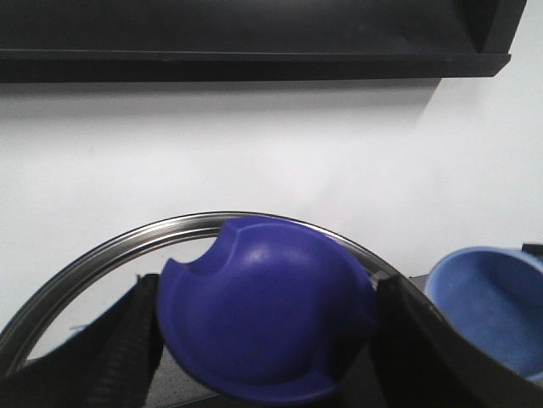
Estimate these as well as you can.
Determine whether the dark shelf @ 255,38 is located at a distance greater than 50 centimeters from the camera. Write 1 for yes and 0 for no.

0

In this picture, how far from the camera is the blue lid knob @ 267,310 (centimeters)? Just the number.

11.4

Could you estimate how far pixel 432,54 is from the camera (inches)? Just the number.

14.6

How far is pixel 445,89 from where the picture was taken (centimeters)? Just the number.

48.2

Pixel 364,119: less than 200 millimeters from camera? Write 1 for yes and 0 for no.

0

